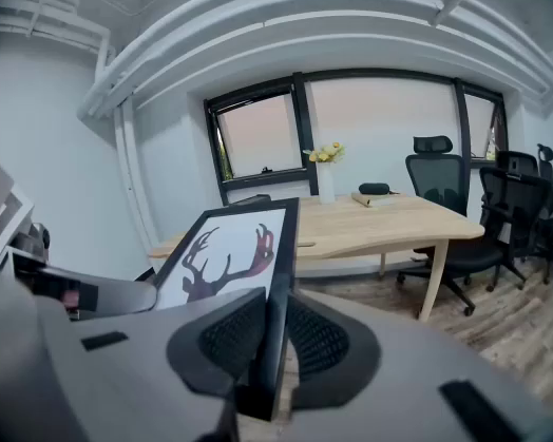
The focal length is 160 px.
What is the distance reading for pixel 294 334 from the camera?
0.316ft

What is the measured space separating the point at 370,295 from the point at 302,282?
61.0 centimetres

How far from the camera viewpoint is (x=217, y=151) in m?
1.44

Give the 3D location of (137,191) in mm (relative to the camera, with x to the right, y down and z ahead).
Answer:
(-1321, -267, 1238)

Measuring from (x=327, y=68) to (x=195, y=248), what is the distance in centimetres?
163.1

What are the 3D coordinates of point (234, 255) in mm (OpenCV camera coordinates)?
(-40, 33, 148)

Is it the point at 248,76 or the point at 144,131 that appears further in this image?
the point at 144,131

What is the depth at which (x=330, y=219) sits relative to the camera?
653mm

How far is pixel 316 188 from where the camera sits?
4.427 feet

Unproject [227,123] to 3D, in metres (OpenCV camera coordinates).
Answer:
(-0.508, -0.984, 1.438)

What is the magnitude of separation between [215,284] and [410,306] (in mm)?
1429

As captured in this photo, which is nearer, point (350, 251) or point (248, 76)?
point (350, 251)

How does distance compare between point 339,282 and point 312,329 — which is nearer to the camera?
point 312,329

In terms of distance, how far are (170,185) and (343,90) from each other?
1.81m

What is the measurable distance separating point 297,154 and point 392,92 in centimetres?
109.5

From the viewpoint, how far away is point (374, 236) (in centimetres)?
45.3

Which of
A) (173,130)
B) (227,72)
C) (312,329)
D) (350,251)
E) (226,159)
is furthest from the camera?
(226,159)

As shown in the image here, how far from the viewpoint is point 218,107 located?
1.26 m

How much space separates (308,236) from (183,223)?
4.521 feet

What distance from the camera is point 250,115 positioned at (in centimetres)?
136.7

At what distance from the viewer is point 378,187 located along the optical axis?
70.7cm

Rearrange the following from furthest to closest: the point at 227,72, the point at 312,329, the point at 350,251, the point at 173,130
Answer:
the point at 173,130, the point at 227,72, the point at 350,251, the point at 312,329

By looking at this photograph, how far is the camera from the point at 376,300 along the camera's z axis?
105.9 cm
